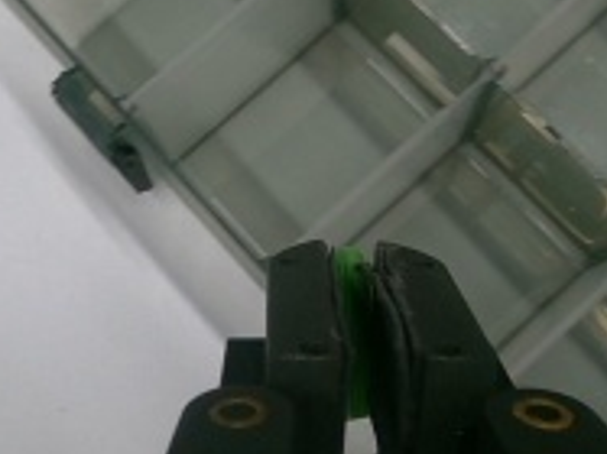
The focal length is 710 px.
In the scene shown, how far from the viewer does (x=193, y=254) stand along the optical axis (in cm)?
19.0

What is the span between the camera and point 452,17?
0.20 metres

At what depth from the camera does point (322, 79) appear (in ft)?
0.65

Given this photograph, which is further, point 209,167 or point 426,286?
point 209,167

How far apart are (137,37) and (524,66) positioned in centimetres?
10.5

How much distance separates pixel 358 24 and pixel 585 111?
0.07 metres

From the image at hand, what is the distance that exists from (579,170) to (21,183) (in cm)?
14.5

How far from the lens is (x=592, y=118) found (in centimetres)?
19.0

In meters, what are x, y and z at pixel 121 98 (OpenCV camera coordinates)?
(-0.040, -0.028, 0.156)

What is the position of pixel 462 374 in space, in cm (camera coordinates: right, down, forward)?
(1.7, 1.6, 7.4)

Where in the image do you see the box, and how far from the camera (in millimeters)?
(79, 8), 208 millimeters

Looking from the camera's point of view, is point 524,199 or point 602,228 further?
point 524,199

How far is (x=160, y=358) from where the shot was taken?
184 mm

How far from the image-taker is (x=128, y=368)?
7.26 inches

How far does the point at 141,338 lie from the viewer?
0.19 m

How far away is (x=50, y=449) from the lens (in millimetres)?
181

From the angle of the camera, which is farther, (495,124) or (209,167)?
(209,167)

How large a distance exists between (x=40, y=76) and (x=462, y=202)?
4.86 inches
